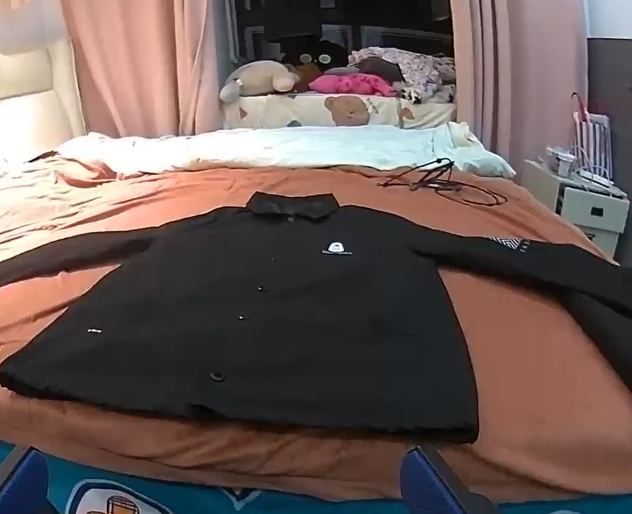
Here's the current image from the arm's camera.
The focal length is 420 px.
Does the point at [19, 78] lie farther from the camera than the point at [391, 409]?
yes
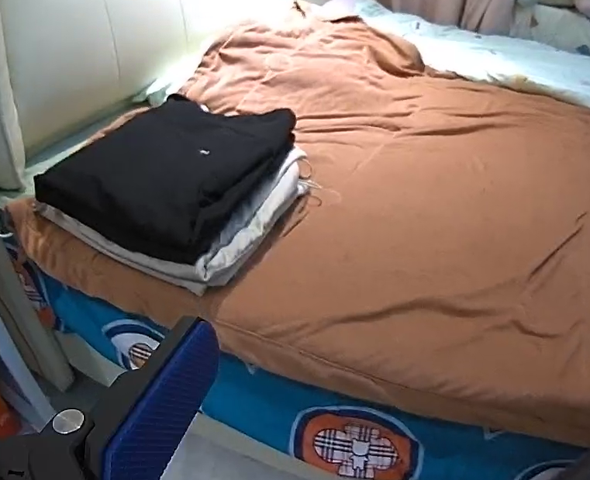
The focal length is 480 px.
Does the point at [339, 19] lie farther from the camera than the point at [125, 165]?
yes
